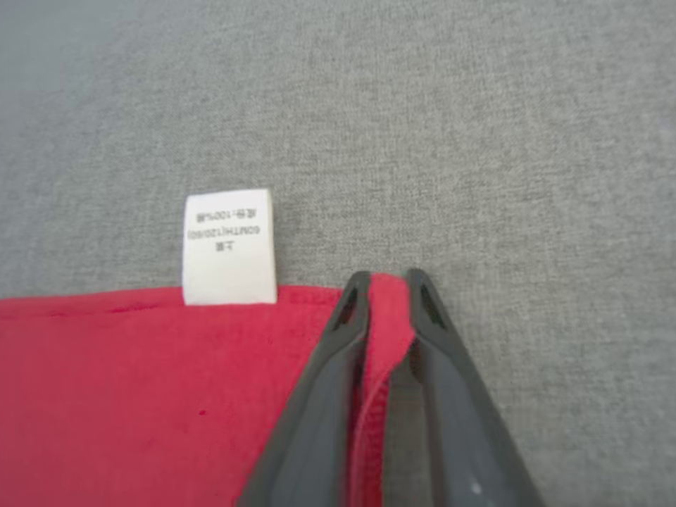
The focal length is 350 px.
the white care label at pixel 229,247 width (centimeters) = 3
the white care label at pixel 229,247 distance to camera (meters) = 0.10
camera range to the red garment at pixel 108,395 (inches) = 4
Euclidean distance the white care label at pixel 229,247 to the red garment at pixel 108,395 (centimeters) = 6
